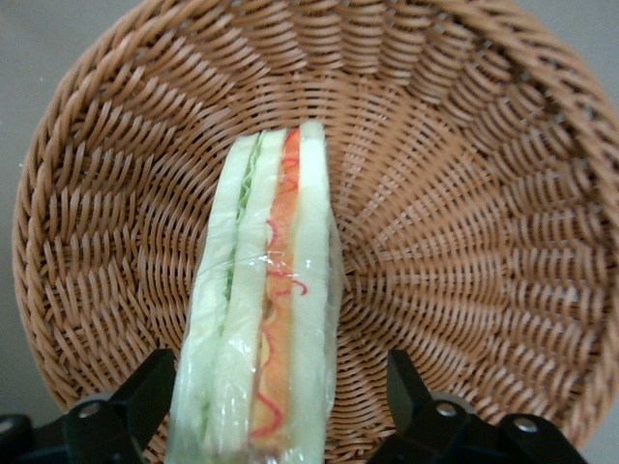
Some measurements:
### Relative to the gripper, is the reddish-brown wicker basket seen at (474,139) on the left? Yes or no?
no

### how far till the fingertips are even with the reddish-brown wicker basket seen at (474,139)
Report lengths in m. Roughly is fine. Digits only.
0.05

### wrist cam: the reddish-brown wicker basket seen at (474,139) above or below the jaws' center line, how far
Report lengths in m. Roughly is fine. Digits only. Use signs: + is down.
-0.10

